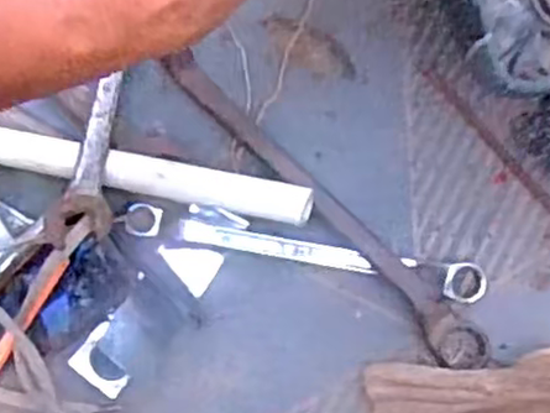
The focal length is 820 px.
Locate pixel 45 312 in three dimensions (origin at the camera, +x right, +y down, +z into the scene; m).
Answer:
(-0.124, 0.057, 0.442)

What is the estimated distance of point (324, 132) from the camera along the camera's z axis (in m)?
0.46

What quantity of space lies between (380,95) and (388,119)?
0.55 inches

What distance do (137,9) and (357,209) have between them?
0.744ft

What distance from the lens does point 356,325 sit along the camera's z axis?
1.483ft

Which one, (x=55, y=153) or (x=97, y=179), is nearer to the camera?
(x=97, y=179)

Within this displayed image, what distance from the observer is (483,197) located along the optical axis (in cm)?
45.2

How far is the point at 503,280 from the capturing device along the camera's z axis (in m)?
0.45

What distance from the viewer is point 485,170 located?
1.483 ft

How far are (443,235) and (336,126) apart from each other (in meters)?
0.08

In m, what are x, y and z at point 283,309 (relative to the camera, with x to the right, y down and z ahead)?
(0.005, 0.057, 0.456)

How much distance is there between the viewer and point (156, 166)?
430 mm

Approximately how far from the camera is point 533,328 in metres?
0.45

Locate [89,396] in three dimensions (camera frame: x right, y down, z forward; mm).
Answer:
(-101, 103, 449)

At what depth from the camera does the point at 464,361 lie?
1.450ft

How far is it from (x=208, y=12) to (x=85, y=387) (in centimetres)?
25.3

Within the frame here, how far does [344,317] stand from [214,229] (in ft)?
0.28

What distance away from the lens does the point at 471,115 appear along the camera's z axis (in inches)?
17.83

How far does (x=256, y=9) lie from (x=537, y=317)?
22.8 centimetres
